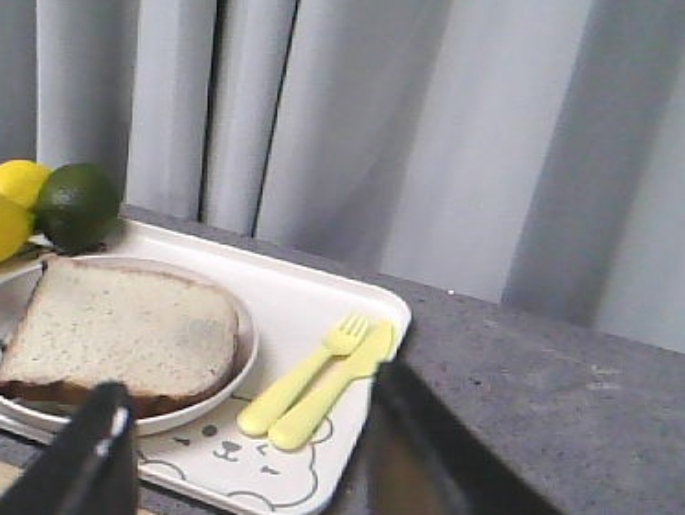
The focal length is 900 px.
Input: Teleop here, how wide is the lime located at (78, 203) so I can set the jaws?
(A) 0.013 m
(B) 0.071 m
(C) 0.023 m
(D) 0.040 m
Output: (B)
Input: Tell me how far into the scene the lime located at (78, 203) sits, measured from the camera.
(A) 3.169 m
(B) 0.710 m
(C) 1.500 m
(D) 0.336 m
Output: (B)
